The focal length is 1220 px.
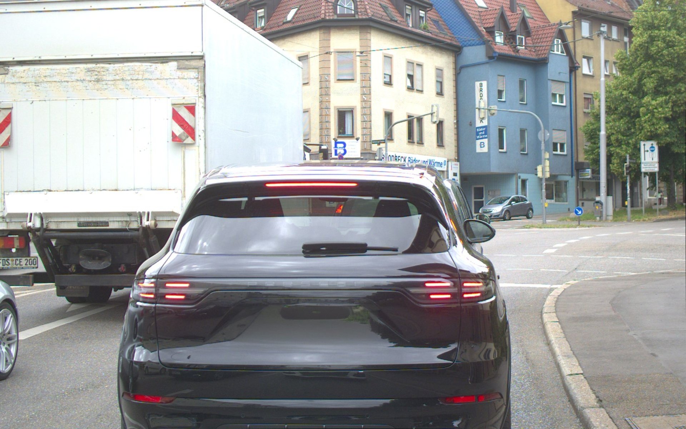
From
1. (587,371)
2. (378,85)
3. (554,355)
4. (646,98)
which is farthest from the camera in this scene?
(378,85)

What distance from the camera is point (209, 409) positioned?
5584 millimetres

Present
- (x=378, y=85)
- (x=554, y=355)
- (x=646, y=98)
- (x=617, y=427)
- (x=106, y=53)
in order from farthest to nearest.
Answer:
(x=378, y=85)
(x=646, y=98)
(x=106, y=53)
(x=554, y=355)
(x=617, y=427)

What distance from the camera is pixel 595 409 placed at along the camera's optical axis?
8015 mm

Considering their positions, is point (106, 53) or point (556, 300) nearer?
point (106, 53)

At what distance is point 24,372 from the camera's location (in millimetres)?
9961

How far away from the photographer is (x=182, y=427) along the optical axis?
18.3 ft

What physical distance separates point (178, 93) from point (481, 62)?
66553 millimetres

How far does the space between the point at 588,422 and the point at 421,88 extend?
66125mm

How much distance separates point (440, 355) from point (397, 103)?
6583 cm

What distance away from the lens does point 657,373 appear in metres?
9.06

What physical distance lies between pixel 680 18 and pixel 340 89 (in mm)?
18725

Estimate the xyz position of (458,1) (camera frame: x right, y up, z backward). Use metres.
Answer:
(7.63, 13.42, -79.20)

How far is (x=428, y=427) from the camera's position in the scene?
5493 mm

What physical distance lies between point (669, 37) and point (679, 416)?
5928 cm

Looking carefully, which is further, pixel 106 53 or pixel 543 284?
pixel 543 284

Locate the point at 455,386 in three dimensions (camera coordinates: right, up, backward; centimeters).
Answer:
(52, -79, -550)

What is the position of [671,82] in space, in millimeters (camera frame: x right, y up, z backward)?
(17217, 6626, -63747)

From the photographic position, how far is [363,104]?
69078mm

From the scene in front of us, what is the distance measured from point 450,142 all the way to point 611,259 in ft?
172

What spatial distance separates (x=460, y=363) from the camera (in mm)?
5667

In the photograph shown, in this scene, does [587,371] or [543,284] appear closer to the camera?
[587,371]

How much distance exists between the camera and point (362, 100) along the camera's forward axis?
227ft
